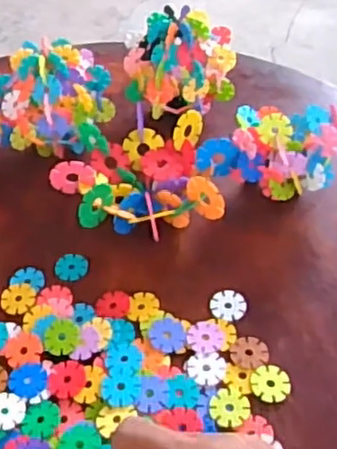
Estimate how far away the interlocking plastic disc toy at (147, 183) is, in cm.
66.7
